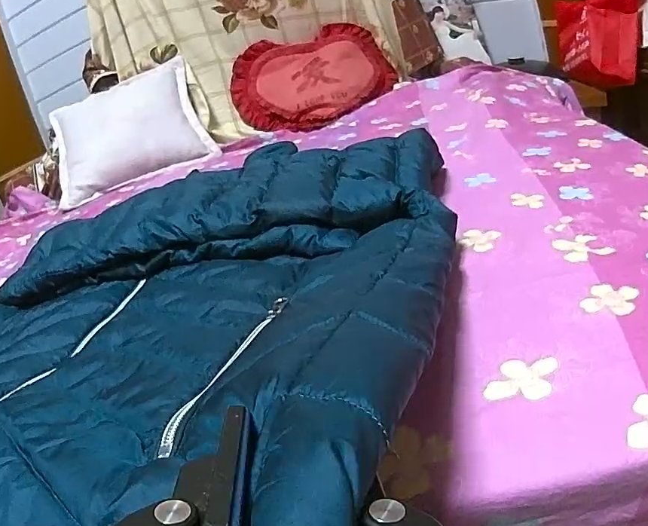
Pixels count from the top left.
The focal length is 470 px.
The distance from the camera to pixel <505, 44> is 1271 millimeters.
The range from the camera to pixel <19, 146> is 1462 millimeters.
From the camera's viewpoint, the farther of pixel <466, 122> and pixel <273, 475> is pixel <466, 122>.
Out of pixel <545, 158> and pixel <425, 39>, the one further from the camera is pixel <425, 39>.
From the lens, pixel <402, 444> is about 210 millimeters away.
